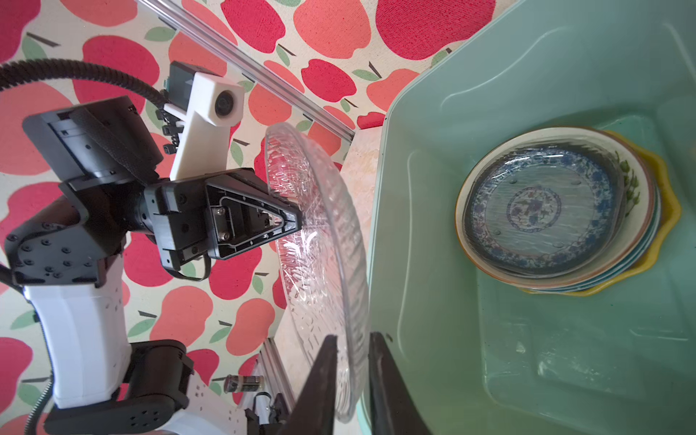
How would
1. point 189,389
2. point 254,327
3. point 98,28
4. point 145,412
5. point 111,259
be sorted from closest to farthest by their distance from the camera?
point 111,259 → point 145,412 → point 189,389 → point 98,28 → point 254,327

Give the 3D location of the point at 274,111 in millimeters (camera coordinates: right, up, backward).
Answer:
(-243, 282, -764)

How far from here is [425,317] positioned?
11.00 inches

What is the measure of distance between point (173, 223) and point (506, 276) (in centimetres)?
32.3

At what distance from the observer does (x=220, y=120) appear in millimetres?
192

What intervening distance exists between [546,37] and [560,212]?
16.6 cm

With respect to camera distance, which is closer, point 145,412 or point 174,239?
point 174,239

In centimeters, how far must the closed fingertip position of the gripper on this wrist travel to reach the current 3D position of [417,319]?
20.3

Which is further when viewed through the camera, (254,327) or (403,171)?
(254,327)

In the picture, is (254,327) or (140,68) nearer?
(140,68)

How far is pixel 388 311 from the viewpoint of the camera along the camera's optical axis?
0.252m

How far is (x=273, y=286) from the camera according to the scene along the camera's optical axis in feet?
2.733

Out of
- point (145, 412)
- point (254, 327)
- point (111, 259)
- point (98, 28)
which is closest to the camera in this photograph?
point (111, 259)

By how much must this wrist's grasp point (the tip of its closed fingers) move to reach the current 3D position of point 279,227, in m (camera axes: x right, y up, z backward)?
(-0.057, 0.035, -0.101)

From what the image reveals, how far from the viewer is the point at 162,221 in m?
0.181

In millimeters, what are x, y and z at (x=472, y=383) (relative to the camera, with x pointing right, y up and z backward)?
(145, -200, -295)

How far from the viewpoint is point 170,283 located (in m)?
0.676

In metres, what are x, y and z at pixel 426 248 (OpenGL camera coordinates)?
(0.095, -0.049, -0.314)

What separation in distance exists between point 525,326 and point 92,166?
46.5cm

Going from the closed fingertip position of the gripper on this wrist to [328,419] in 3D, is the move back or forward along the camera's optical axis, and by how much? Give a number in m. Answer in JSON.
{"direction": "back", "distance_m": 0.027}

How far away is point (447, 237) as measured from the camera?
1.138 ft

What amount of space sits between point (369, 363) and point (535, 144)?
12.89 inches

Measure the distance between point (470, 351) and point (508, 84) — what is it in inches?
12.06

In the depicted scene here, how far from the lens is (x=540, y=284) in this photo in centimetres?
24.0

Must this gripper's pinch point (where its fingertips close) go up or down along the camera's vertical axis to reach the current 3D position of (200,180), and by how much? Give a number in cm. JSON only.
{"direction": "up", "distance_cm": 7.0}

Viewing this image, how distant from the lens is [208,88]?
0.576 ft

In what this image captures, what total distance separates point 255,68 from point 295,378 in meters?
0.800
